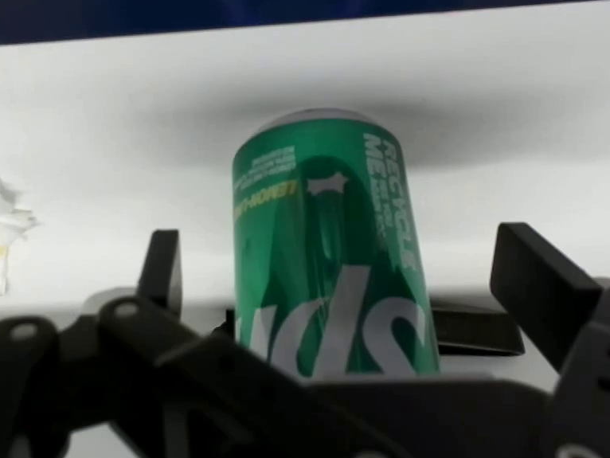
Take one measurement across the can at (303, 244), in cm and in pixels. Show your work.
Real size ≈ 5.3 cm
Opposite edges: (235, 247), (417, 241)
Apparent size = √((417 − 235)² + (247 − 241)²) = 182 px
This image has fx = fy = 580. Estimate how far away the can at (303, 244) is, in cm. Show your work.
Distance from the camera = focal length × real size ÷ apparent size = 580 × 5.3 ÷ 182 = 16.9 cm
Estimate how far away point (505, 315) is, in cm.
39.8
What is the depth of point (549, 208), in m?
0.249
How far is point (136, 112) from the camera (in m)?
0.179
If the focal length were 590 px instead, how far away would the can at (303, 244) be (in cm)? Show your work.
Distance from the camera = focal length × real size ÷ apparent size = 590 × 5.3 ÷ 182 = 17.2 cm
